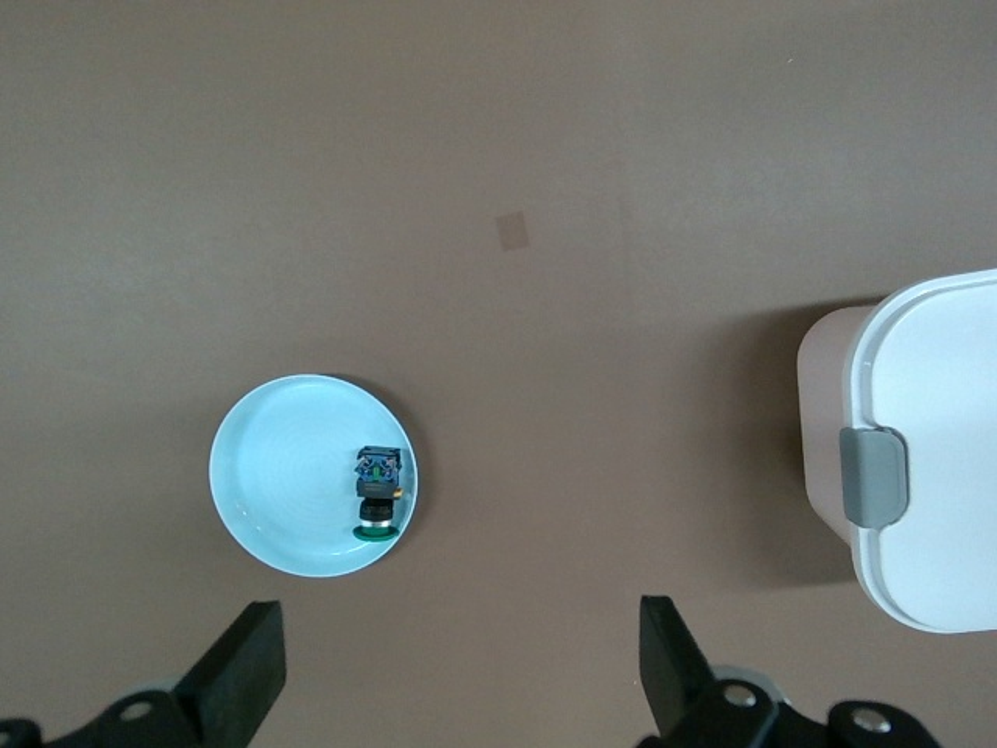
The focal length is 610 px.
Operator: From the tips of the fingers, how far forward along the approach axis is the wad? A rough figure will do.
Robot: I don't see the wad anywhere in the frame.
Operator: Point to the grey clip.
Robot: (874, 476)
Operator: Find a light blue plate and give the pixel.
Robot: (288, 468)
